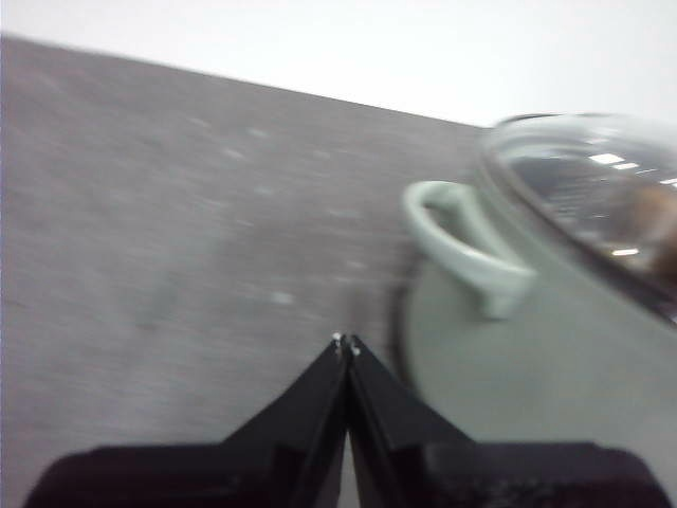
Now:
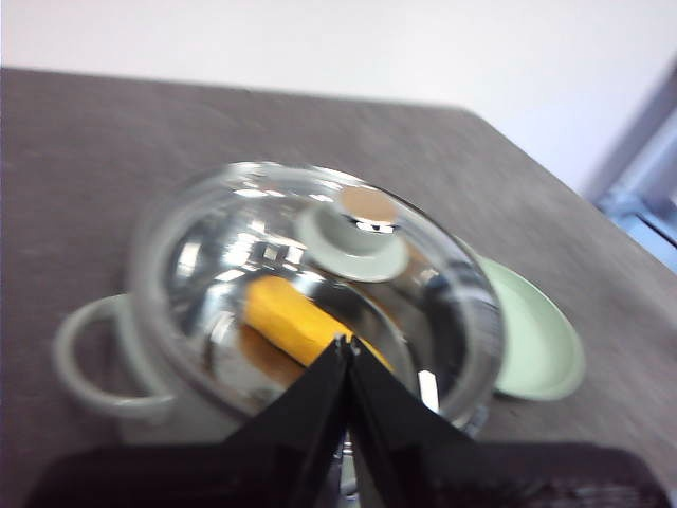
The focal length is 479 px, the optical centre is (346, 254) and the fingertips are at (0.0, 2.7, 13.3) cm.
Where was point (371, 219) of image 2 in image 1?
out of view
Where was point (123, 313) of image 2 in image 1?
[465, 199]
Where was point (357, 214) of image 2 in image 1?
out of view
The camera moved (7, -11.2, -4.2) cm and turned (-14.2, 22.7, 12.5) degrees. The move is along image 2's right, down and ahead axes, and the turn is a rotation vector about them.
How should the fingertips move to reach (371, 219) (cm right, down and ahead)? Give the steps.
Same point in image 1: out of view, so can't triangulate
Depth: about 26.6 cm
Right of the camera = (x - centre x) * depth / focal length = (371 - 346) * 26.6 / 479 = 1.4 cm
Down from the camera = (y - centre y) * depth / focal length = (219 - 254) * 26.6 / 479 = -1.9 cm
Offset = (right, down, depth) - fingertips = (1.4, -1.9, 26.6) - (0.0, 2.7, 13.3) = (1.4, -4.6, 13.3) cm
Between the fingers? no
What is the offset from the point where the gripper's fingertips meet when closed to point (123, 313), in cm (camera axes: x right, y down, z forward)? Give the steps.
Same point in image 1: (465, 199)
Lens distortion: small
Without the rotation = (465, 199) rotated by (14.2, -22.7, -12.5) degrees = (245, 69)
Disparity in y = 69 - 313 = -244 px
Pixels from centre = 69 - 254 = -185 px
Depth = (focal length * move down - pixels from centre * move ahead) / disparity = (479 * (-11.2) - (-185) * (-4.2)) / (-244) = (-5364.8 - 777) / (-244) = -6141.8 / (-244) = 25.2 cm
Right of the camera = (x - centre x) * depth / focal length = (123 - 346) * 25.2 / 479 = -11.7 cm
Down from the camera = (y - centre y) * depth / focal length = (313 - 254) * 25.2 / 479 = 3.1 cm
Offset = (right, down, depth) - fingertips = (-11.7, 3.1, 25.2) - (0.0, 2.7, 13.3) = (-11.7, 0.4, 11.9) cm
Between the fingers? no
